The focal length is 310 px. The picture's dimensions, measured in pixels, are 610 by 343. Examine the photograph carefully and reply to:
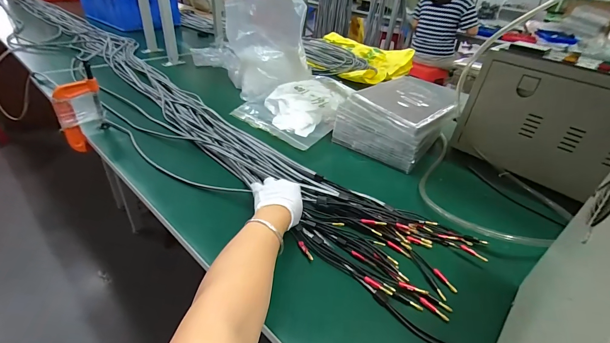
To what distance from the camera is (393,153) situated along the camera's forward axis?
0.733m

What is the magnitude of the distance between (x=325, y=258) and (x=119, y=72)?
3.301 ft

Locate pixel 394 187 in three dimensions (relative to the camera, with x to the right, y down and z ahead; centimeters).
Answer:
(20.6, 3.7, 70.5)

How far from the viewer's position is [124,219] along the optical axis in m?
1.393

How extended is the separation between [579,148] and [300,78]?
2.411 feet

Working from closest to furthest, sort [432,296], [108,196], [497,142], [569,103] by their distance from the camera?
[432,296]
[569,103]
[497,142]
[108,196]

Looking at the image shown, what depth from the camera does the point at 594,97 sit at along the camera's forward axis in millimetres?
623

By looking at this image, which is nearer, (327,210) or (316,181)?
(327,210)

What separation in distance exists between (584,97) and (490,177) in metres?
0.241

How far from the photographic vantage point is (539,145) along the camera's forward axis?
2.269ft

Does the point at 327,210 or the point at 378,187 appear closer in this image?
the point at 327,210

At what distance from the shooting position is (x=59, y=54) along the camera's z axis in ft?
3.905

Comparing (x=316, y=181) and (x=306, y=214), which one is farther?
(x=316, y=181)

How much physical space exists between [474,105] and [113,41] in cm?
143.2

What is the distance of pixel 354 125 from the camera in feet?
2.538

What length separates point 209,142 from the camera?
2.451ft

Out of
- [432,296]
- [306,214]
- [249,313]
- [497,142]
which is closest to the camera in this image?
[249,313]

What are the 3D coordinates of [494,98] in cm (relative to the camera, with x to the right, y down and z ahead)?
(45.3, -17.5, 73.3)

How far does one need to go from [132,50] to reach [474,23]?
2.414 m

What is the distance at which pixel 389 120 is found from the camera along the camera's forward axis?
72.3 cm

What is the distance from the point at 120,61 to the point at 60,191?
2.785 feet

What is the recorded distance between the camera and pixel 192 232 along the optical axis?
0.734 metres

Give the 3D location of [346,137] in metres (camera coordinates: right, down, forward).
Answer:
(0.107, -0.089, 0.794)
